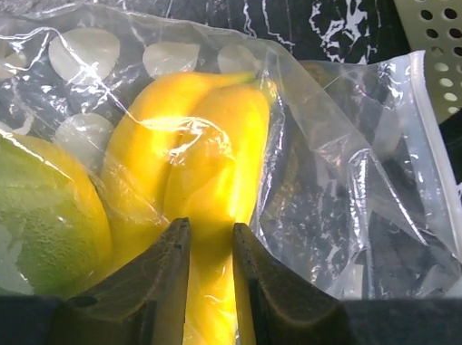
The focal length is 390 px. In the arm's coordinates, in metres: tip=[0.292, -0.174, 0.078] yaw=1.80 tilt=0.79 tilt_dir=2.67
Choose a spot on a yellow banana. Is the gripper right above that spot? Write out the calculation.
Yellow banana: at (212, 183)
Spot straight below the gripper: (208, 228)
Error right in the image ≈ 0.000 m
Error up in the image ≈ 0.018 m
Image right, in the arm's axes = (cos(yaw), sin(yaw)) = (cos(1.80), sin(1.80)) = (-0.227, 0.974)
Image up, in the arm's axes = (-sin(yaw), cos(yaw)) = (-0.974, -0.227)
Move = error right × image right + error up × image up = 0.000 × (-0.227, 0.974) + 0.018 × (-0.974, -0.227) = (-0.018, -0.004) m
Goal = tip + move = (0.292, -0.174) + (-0.018, -0.004) = (0.274, -0.178) m
Length of the move = √((-0.018)² + (-0.004)²) = 0.018 m
Lined up (within 0.02 m)? 0.018 < 0.02, so yes
